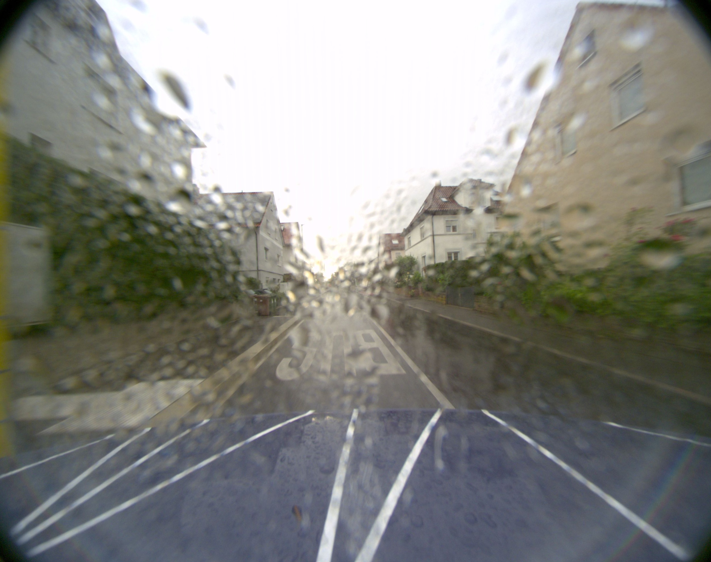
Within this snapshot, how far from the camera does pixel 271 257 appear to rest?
23.4 metres

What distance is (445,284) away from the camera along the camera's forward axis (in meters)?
14.5

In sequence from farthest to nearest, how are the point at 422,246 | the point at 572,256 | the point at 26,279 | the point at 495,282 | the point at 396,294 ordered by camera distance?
1. the point at 396,294
2. the point at 422,246
3. the point at 495,282
4. the point at 572,256
5. the point at 26,279

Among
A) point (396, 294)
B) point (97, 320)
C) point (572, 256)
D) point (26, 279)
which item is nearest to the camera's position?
point (26, 279)

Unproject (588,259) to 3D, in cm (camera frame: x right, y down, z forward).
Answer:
(732, -77, 789)

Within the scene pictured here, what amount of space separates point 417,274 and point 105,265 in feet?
67.7

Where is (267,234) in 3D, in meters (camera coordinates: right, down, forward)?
(-8.09, -4.49, 22.63)

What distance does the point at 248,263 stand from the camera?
804 inches

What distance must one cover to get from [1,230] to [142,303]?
2307 mm

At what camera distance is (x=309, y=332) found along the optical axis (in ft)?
28.6

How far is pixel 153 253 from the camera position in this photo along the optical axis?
17.6ft

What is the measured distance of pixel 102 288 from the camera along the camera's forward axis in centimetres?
424

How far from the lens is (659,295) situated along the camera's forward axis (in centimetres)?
474

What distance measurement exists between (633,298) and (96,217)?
10185 mm

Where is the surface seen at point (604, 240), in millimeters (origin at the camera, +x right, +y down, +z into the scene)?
(7329, -1272, 7398)

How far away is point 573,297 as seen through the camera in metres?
6.14

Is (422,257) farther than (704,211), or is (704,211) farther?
(422,257)

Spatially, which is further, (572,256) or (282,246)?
(282,246)

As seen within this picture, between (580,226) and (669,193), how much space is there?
2.15m

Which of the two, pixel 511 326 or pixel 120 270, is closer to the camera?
pixel 120 270

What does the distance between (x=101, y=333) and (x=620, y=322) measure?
1008cm

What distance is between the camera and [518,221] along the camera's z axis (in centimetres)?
1092

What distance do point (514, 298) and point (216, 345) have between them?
9466 mm
